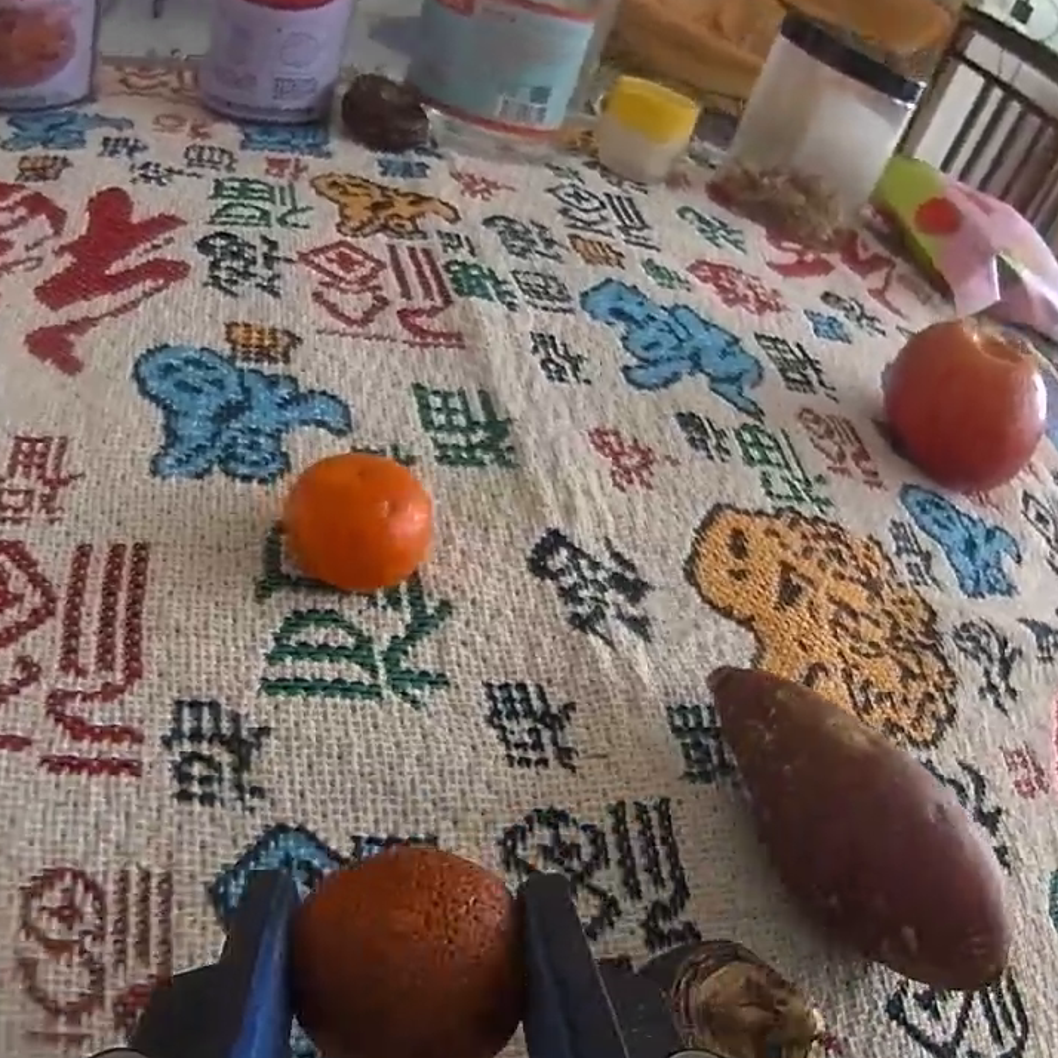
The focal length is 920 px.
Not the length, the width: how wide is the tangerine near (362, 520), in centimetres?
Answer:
3.5 cm
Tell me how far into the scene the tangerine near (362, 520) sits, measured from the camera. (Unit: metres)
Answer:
0.198 m
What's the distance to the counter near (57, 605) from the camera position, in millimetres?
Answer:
193 mm
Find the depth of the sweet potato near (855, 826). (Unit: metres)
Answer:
0.168 m
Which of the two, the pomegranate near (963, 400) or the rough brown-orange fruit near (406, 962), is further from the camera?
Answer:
The pomegranate
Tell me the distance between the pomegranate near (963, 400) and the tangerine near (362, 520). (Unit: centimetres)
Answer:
24.0 cm
